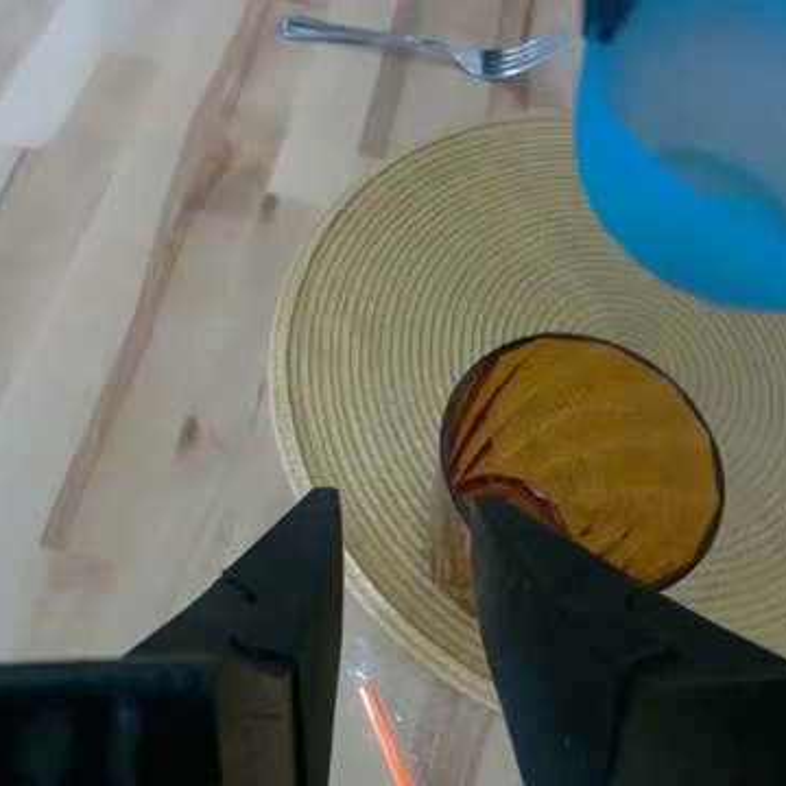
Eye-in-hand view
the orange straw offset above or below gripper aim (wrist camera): 0.200 meters down.
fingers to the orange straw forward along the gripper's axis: 0.145 meters.
